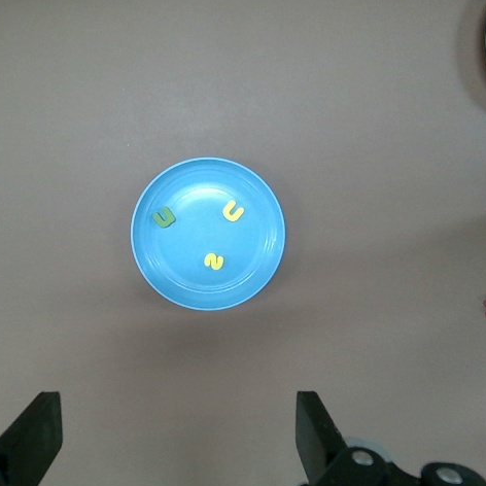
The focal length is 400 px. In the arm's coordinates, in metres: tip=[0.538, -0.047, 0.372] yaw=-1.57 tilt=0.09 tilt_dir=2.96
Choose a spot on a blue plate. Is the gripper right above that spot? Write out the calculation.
Blue plate: at (207, 224)
Where the gripper would land: (201, 246)
Gap right in the image ≈ 0.008 m
Gap up in the image ≈ 0.028 m
Image right, in the arm's axes = (cos(yaw), sin(yaw)) = (cos(-1.57), sin(-1.57)) = (0.001, -1.000)
Image up, in the arm's axes = (-sin(yaw), cos(yaw)) = (1.000, 0.001)
Move = gap right * image right + gap up * image up = 0.008 * (0.001, -1.000) + 0.028 * (1.000, 0.001) = (0.028, -0.008) m
Goal = tip + move = (0.538, -0.047) + (0.028, -0.008) = (0.566, -0.055) m
Distance to move = sqrt(0.028^2 + (-0.008)^2) = 0.029 m
Lined up (within 0.02 m)? 0.029 >= 0.02, so no
